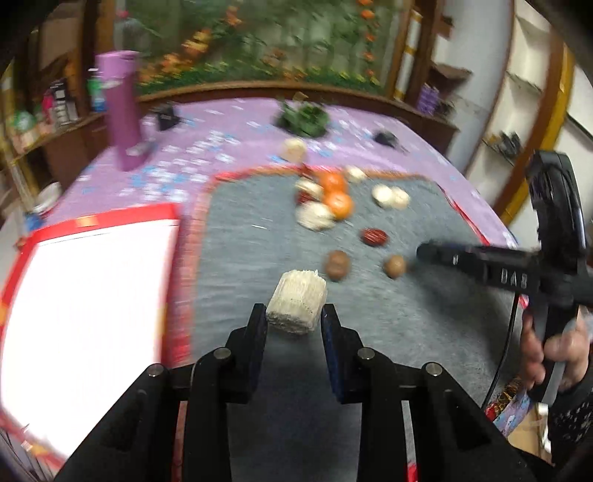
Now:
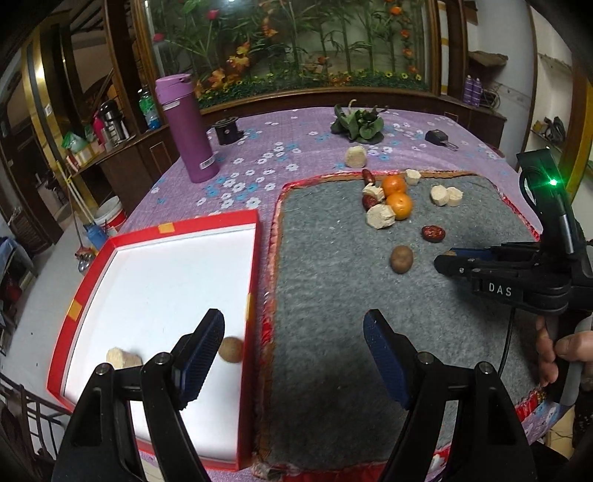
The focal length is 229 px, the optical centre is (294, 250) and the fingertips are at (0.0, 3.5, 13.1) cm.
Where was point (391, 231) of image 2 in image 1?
[326, 234]
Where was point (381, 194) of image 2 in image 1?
[318, 192]
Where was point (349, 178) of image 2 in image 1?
[284, 172]
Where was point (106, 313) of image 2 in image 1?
[24, 312]
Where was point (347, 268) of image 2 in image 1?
[272, 274]
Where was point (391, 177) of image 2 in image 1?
[331, 174]
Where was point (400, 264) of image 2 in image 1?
[334, 271]
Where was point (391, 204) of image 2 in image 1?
[329, 204]
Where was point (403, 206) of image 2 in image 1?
[342, 206]
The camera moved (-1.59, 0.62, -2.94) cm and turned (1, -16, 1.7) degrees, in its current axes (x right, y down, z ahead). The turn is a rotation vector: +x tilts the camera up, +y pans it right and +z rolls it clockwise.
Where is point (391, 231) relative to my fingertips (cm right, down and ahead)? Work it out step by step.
Same point in image 1: (326, 234)
Lens distortion: small
Corrected for the turn = (326, 234) rotated by (-1, 16, -1.7) degrees = (395, 235)
Disparity in x = 395 - 391 = 4 px, too small to triangulate
Depth by eye: about 25.2 cm
Right of the camera: about 11.5 cm
Down from the camera: about -2.2 cm
From the fingertips = (right, down, depth) - fingertips = (11.5, -2.2, 25.2) - (0.0, 3.5, 13.1) = (11.5, -5.7, 12.1) cm
Between the fingers? no
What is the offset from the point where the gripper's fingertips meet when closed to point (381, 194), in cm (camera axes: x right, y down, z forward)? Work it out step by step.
Same point in image 1: (318, 192)
Lens distortion: small
Corrected for the turn = (318, 192) rotated by (-1, 16, -1.7) degrees = (384, 191)
Disparity in x = 384 - 381 = 3 px, too small to triangulate
Depth by eye: about 27.8 cm
Right of the camera: about 11.4 cm
Down from the camera: about -7.3 cm
From the fingertips = (right, down, depth) - fingertips = (11.4, -7.3, 27.8) - (0.0, 3.5, 13.1) = (11.4, -10.8, 14.7) cm
Between the fingers? no
